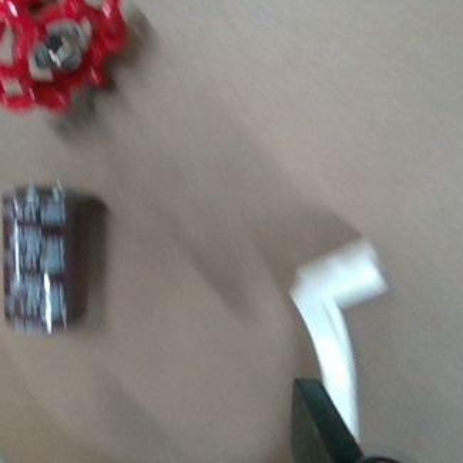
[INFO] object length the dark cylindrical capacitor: 49 mm
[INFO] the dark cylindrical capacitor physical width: 29 mm
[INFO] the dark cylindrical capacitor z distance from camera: 183 mm
